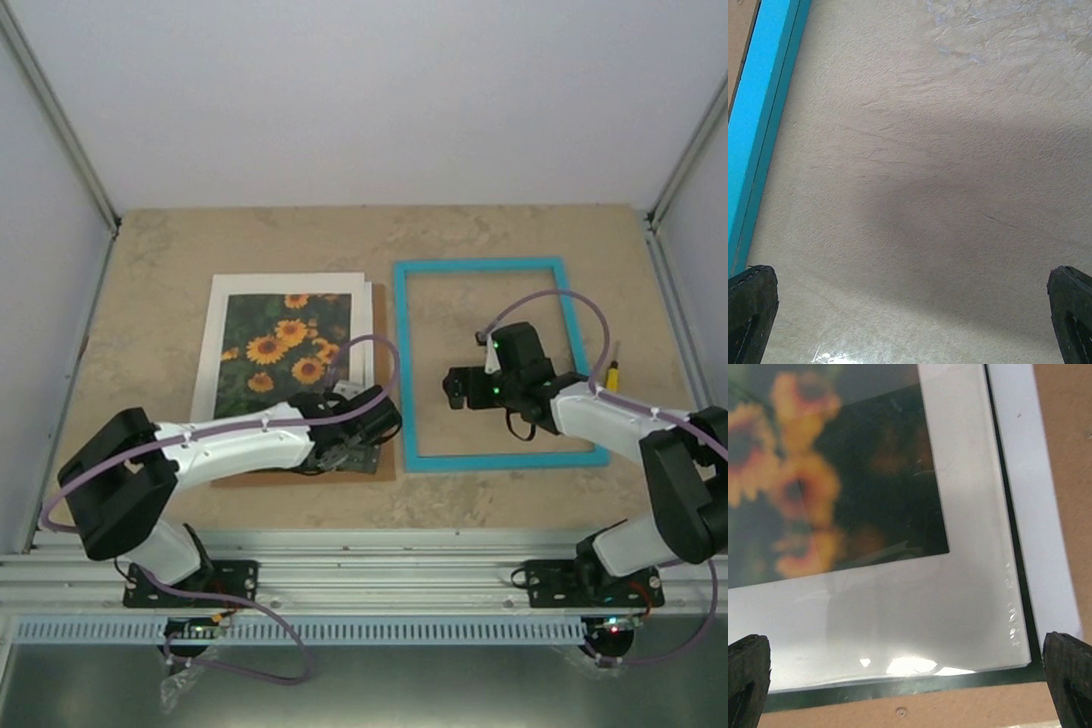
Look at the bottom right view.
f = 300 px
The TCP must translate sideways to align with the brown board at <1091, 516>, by 8 centimeters to the right.
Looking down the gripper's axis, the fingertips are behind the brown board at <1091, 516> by 4 centimeters.
